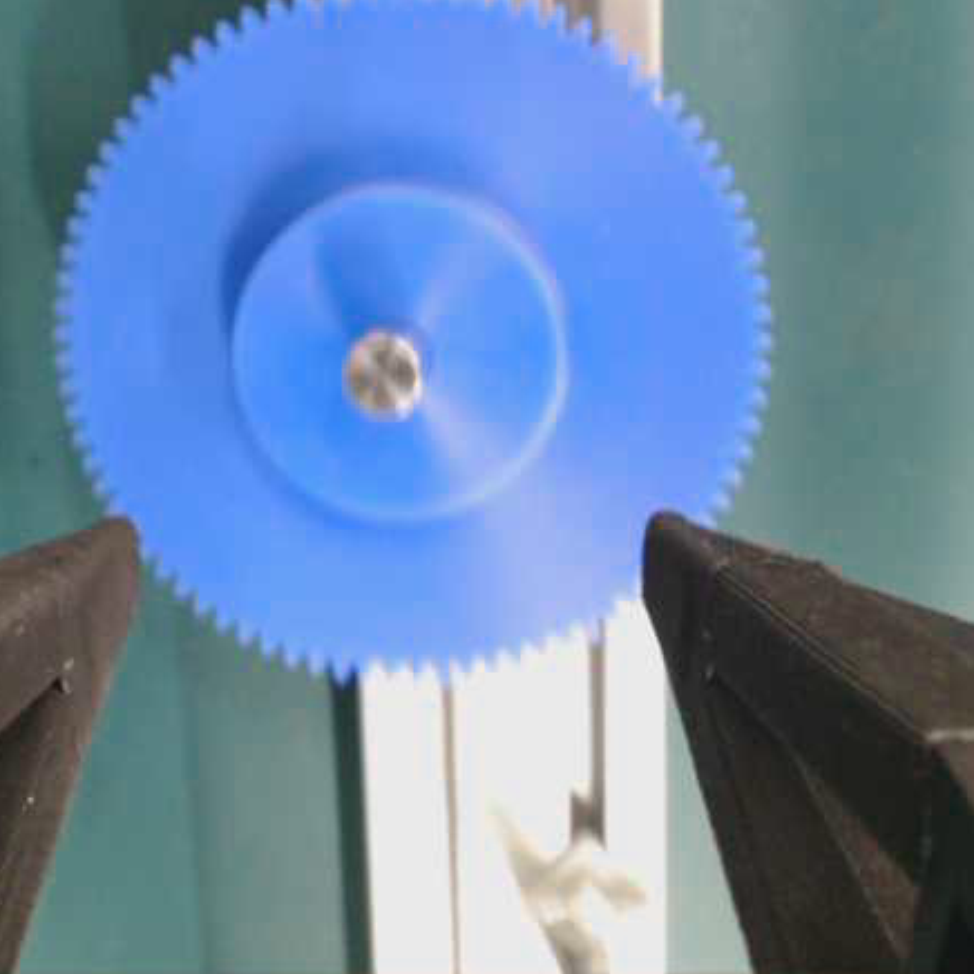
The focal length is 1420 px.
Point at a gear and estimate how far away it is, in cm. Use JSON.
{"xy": [412, 309], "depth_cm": 20.6}
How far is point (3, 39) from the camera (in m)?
0.264
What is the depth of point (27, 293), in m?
0.273
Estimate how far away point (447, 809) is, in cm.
27.7
